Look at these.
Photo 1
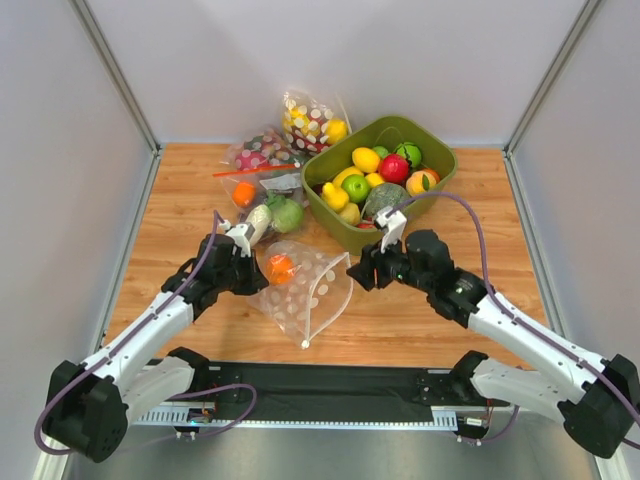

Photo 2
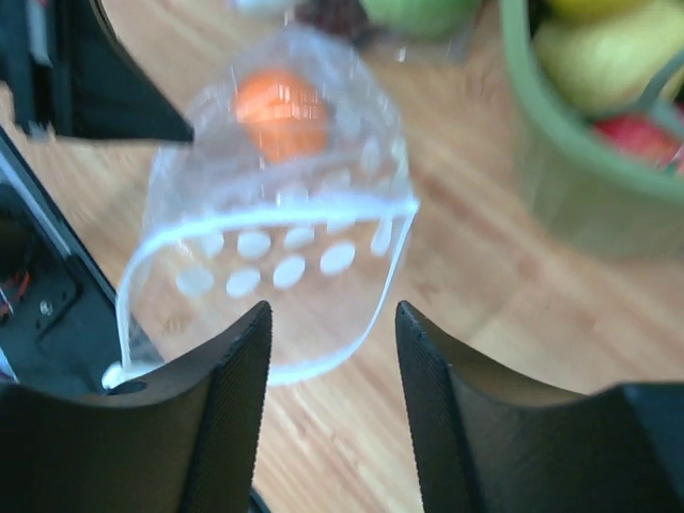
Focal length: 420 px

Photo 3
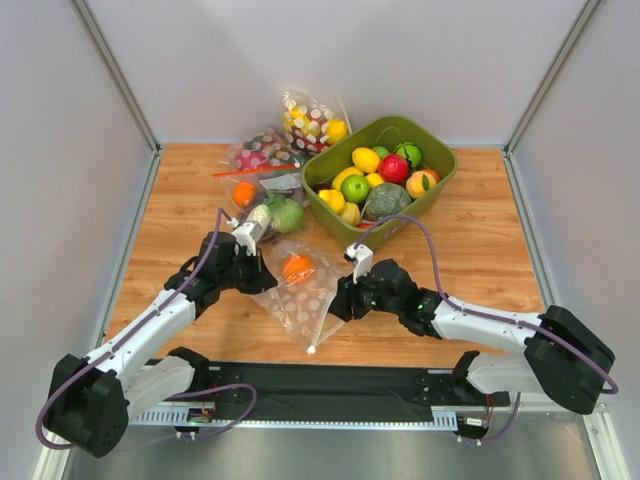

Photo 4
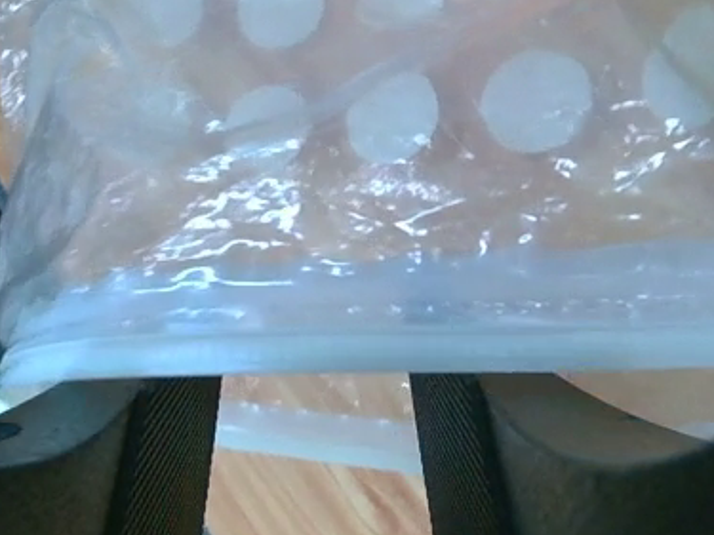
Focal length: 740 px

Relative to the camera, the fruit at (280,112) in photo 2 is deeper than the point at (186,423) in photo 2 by 9.5 inches.
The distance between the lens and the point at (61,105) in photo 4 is 10.0 inches.
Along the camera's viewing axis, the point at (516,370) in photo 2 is 11.1 inches out.
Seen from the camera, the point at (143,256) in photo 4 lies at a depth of 8.4 inches.
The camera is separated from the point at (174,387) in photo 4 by 3.8 inches.
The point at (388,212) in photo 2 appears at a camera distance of 13.1 inches.
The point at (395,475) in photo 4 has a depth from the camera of 8.8 inches.
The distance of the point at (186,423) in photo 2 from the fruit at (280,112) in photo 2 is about 10.8 inches.
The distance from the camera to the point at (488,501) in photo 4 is 3.2 inches.
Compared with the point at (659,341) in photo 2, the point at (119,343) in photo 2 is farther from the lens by 4.7 inches.
